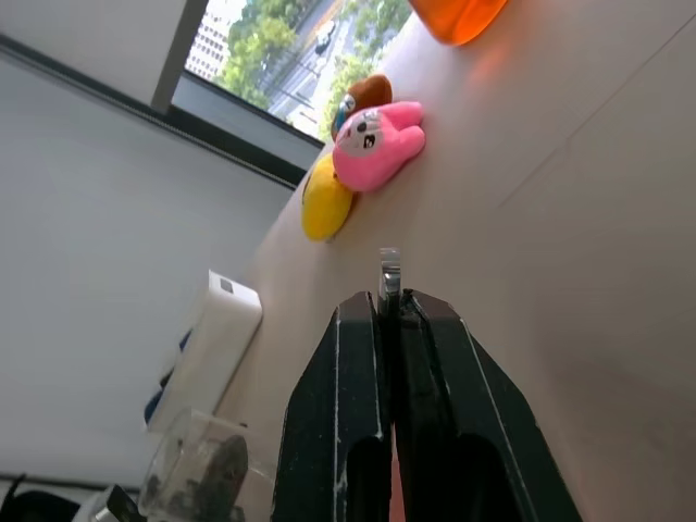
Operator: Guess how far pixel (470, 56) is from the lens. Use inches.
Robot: Approx. 14.4 inches.
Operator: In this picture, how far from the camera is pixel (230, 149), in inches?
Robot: Approx. 34.0 inches.
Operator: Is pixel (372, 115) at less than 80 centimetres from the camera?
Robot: Yes.
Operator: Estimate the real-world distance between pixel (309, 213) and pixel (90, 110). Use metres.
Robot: Approx. 0.634 metres.
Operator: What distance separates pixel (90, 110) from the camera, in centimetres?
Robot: Approx. 83.7 centimetres.
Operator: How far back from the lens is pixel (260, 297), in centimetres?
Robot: Approx. 66.5 centimetres.
